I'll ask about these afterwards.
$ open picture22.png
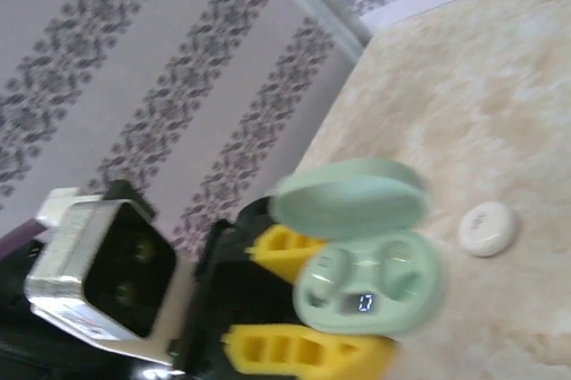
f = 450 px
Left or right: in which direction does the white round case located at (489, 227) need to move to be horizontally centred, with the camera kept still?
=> left
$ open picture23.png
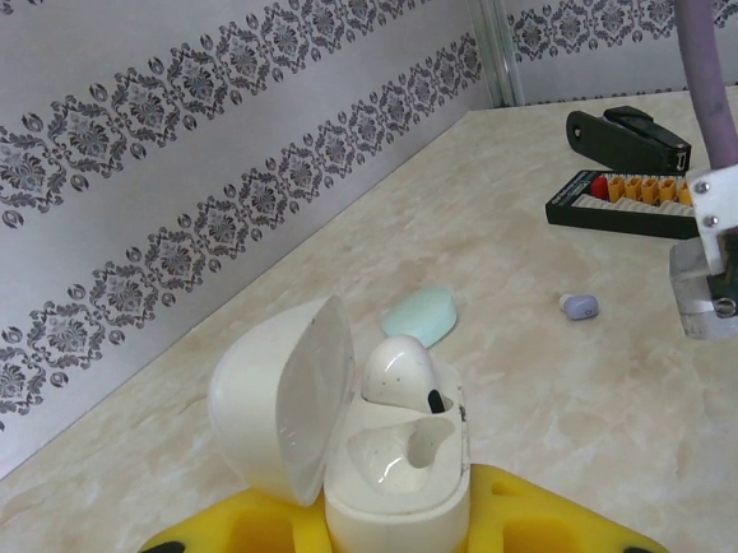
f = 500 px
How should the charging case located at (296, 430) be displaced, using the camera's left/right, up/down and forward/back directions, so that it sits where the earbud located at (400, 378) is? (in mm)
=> right 14 mm, up 5 mm, forward 17 mm
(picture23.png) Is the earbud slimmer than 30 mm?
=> yes
